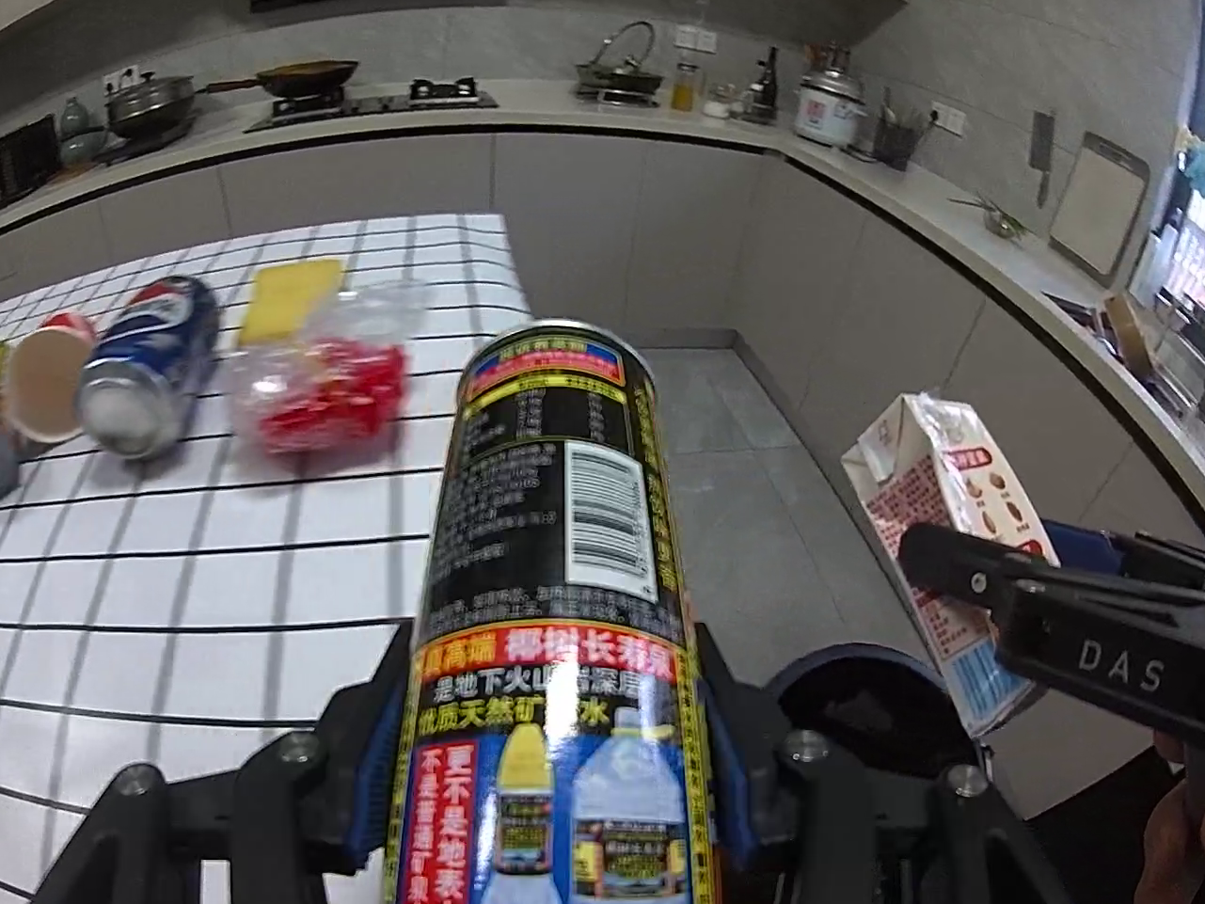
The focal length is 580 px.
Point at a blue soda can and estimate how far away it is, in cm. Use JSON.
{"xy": [149, 367], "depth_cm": 21.9}
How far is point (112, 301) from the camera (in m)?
0.385
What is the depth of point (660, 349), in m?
1.991
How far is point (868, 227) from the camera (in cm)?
116.8
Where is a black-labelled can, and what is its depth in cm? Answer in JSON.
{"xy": [551, 826], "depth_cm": 6.4}
